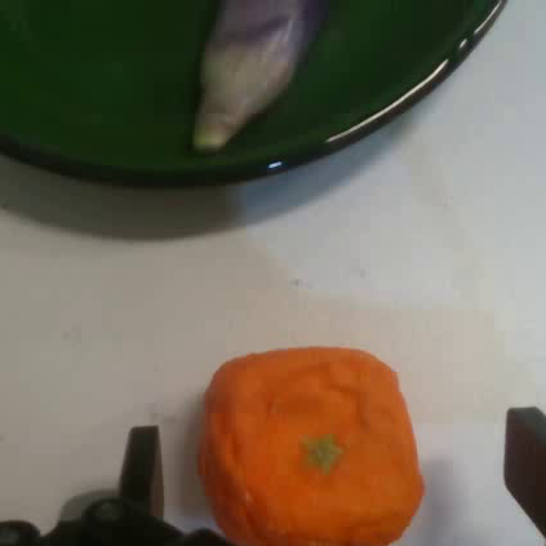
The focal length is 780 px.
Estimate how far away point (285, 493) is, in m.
0.182
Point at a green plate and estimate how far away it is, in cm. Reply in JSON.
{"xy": [76, 87], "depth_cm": 26.2}
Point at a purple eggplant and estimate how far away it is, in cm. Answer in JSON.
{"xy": [257, 45], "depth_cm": 23.5}
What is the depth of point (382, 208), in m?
0.248
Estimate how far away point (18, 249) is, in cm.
25.3
